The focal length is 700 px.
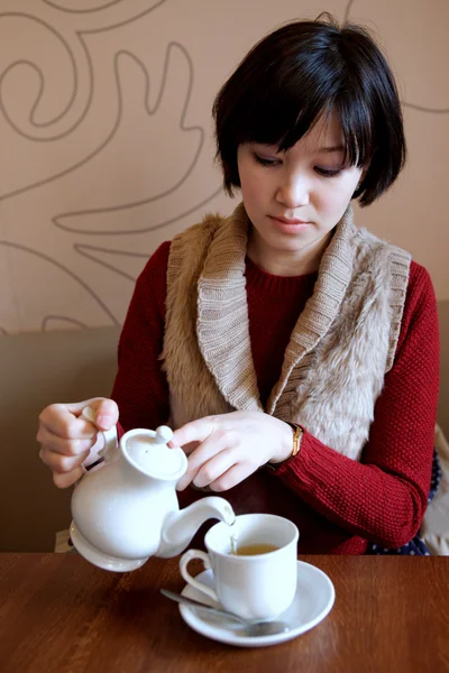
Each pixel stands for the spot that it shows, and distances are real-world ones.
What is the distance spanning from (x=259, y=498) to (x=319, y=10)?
908 millimetres

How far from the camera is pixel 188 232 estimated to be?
4.01 ft

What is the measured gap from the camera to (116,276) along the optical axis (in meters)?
1.49

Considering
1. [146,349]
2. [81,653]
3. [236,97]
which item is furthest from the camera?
[146,349]

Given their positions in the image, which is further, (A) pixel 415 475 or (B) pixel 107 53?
(B) pixel 107 53

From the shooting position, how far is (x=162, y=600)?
761 millimetres

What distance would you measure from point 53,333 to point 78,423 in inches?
30.3

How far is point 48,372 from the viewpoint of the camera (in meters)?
1.51

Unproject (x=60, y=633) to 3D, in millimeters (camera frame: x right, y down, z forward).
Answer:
(-169, 304, 722)

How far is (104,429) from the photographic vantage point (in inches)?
29.4

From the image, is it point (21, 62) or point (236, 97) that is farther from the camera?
point (21, 62)

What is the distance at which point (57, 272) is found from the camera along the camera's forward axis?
1486mm

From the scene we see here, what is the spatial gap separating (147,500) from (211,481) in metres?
0.12

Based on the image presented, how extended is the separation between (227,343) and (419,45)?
2.32 ft

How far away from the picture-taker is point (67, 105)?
1.40 metres

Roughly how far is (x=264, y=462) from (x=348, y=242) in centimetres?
43

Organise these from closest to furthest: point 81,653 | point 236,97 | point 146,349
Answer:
point 81,653 < point 236,97 < point 146,349

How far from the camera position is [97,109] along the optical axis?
140cm

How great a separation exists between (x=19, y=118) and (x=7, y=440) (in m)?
0.68

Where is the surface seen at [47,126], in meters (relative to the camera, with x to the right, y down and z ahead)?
(-0.35, -0.42, 1.41)

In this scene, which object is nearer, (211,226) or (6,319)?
(211,226)

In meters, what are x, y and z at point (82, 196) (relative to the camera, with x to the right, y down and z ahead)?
(-0.29, -0.29, 1.44)

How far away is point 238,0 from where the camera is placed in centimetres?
133
